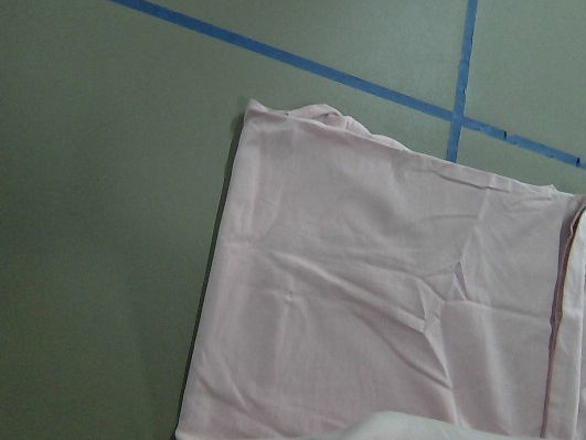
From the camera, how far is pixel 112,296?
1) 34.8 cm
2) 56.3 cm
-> 1) 34.8 cm
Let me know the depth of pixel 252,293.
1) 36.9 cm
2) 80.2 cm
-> 1) 36.9 cm
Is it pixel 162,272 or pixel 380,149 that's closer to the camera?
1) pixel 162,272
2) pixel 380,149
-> 1) pixel 162,272
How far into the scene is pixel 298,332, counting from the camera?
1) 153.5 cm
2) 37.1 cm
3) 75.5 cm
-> 2) 37.1 cm
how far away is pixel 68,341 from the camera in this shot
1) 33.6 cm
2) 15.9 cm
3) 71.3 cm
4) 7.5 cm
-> 1) 33.6 cm
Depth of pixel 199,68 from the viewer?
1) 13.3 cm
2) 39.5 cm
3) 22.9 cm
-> 2) 39.5 cm
